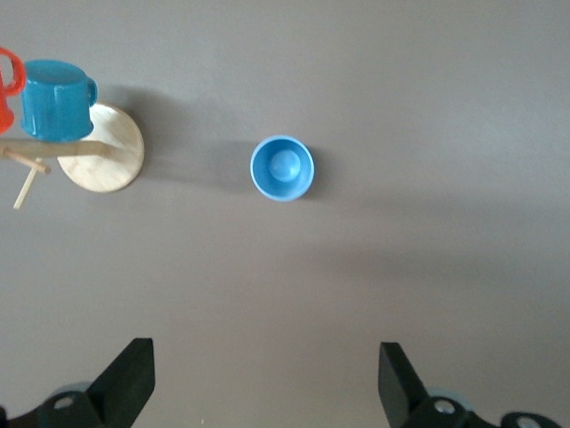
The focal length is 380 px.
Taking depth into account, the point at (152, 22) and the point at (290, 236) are 37 centimetres apart.
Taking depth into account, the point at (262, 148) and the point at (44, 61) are 26 centimetres apart.
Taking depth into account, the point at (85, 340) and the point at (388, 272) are 51 centimetres apart.
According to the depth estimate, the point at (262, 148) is 51 centimetres from the camera.
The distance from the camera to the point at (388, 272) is 60 centimetres.
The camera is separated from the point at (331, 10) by 54 centimetres.
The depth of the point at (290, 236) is 60 centimetres.
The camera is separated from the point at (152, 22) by 55 centimetres.
